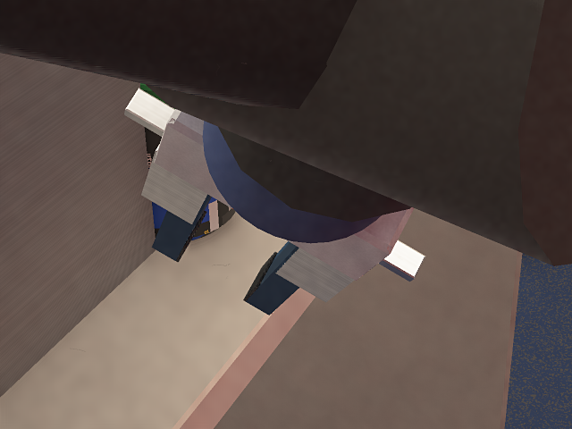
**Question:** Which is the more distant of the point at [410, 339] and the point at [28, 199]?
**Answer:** point at [410, 339]

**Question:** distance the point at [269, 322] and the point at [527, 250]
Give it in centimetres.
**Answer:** 42.4

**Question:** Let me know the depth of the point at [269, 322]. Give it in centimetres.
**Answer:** 63.5

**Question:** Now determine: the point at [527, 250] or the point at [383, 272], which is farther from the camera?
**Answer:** point at [383, 272]

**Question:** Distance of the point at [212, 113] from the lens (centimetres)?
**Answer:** 25.5

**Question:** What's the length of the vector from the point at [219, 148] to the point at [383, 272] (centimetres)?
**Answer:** 89.2

